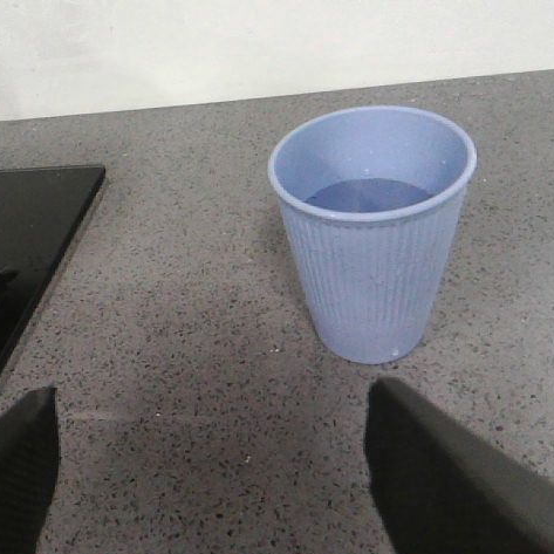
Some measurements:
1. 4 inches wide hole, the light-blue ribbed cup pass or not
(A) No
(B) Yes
B
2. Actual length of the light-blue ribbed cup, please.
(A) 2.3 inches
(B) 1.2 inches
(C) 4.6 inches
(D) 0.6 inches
C
